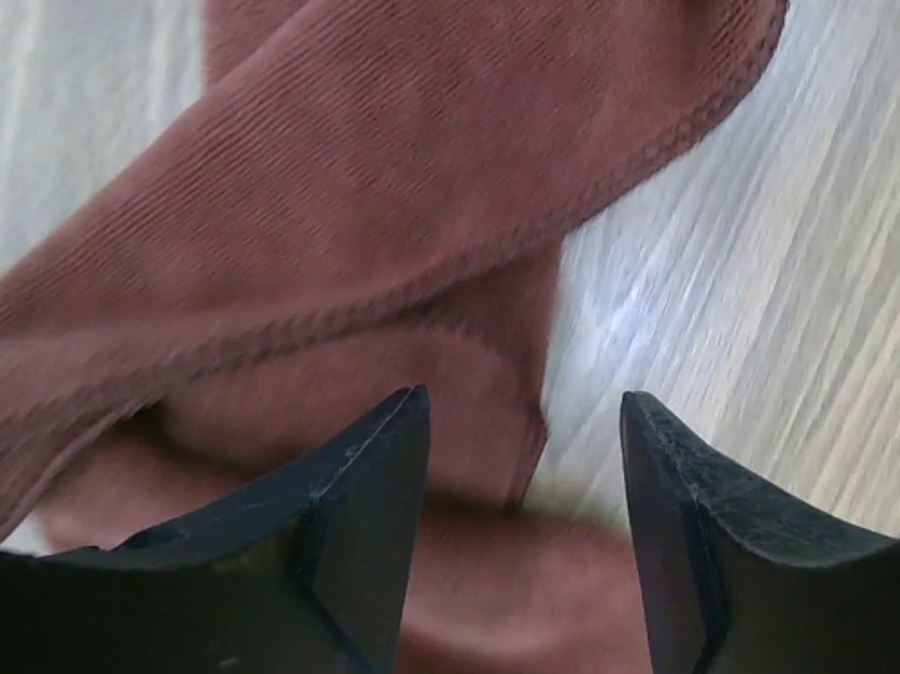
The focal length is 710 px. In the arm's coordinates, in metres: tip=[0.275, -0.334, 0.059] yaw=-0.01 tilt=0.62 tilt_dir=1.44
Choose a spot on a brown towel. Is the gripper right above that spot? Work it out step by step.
Brown towel: at (451, 67)
Going straight down, the gripper lands at: (517, 351)
Error right in the picture ≈ -0.014 m
Error up in the picture ≈ 0.068 m
Picture right, in the arm's axes = (cos(yaw), sin(yaw)) = (cos(-0.01), sin(-0.01)) = (1.000, -0.010)
Picture up, in the arm's axes = (-sin(yaw), cos(yaw)) = (0.010, 1.000)
Move = error right · picture right + error up · picture up = -0.014 · (1.000, -0.010) + 0.068 · (0.010, 1.000) = (-0.013, 0.068) m
Goal = tip + move = (0.275, -0.334) + (-0.013, 0.068) = (0.262, -0.266) m
Length of the move = √((-0.013)² + 0.068²) = 0.069 m
Lined up (within 0.02 m)? 0.069 ≥ 0.02, so no
